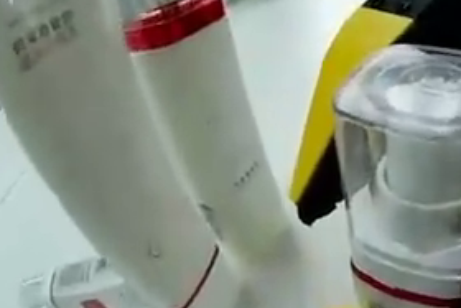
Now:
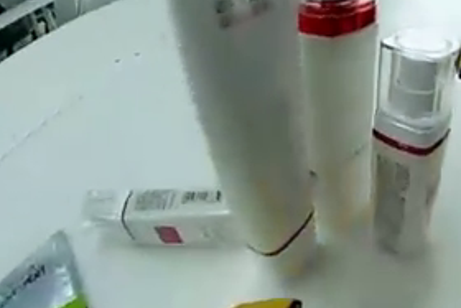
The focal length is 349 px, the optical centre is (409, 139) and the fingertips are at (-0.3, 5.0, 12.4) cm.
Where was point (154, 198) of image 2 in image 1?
[75, 271]
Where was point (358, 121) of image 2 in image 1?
[233, 138]
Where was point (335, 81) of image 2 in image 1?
[190, 97]
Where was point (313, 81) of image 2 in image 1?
[164, 103]
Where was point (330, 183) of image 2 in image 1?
[227, 215]
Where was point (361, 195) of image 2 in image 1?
[274, 218]
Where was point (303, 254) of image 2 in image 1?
[228, 300]
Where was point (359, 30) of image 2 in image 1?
[200, 30]
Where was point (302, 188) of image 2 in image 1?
[193, 227]
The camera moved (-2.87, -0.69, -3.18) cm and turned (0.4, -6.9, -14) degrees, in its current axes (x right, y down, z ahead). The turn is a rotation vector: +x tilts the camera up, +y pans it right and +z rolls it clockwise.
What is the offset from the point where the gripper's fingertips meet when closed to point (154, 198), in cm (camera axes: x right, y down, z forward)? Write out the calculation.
Same point in image 1: (75, 271)
Lens distortion: too large to triangulate
Depth by eye: about 16.3 cm
Right of the camera: about -15.0 cm
Down from the camera: about 3.5 cm
Offset = (right, down, depth) - fingertips = (-15.0, 3.5, 16.3) - (-0.3, 5.0, 12.4) = (-14.7, -1.5, 3.9) cm
Between the fingers? no
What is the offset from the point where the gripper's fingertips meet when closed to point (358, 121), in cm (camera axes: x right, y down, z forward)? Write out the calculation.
Same point in image 1: (233, 138)
Lens distortion: too large to triangulate
Depth by eye: about 17.4 cm
Right of the camera = (x - centre x) * depth / focal length = (358 - 409) * 17.4 / 349 = -2.5 cm
Down from the camera = (y - centre y) * depth / focal length = (121 - 139) * 17.4 / 349 = -0.9 cm
Offset = (right, down, depth) - fingertips = (-2.5, -0.9, 17.4) - (-0.3, 5.0, 12.4) = (-2.2, -5.9, 5.0) cm
Between the fingers? no
